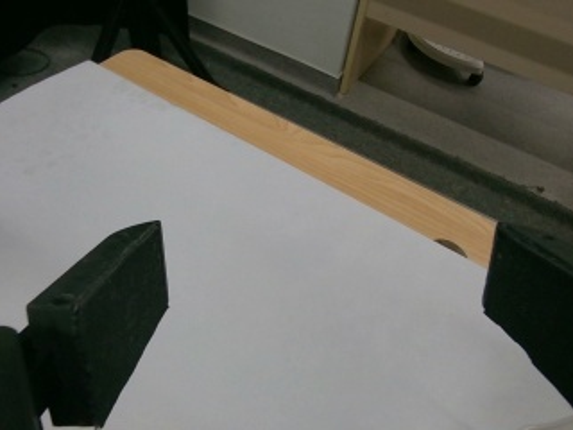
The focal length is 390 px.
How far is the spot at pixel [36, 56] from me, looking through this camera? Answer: 1.570 m
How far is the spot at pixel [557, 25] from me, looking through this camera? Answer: 1.088 m
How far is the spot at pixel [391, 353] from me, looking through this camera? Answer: 0.334 m
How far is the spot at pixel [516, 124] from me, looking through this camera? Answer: 1.596 m
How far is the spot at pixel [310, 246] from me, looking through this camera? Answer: 0.394 m
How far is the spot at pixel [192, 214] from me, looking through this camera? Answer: 0.404 m
